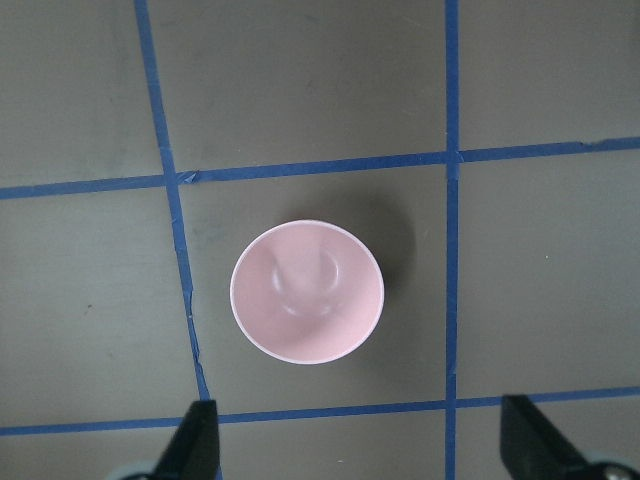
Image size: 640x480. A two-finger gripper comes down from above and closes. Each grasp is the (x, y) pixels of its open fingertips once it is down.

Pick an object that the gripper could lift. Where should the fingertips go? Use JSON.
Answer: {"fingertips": [[328, 283], [392, 288]]}

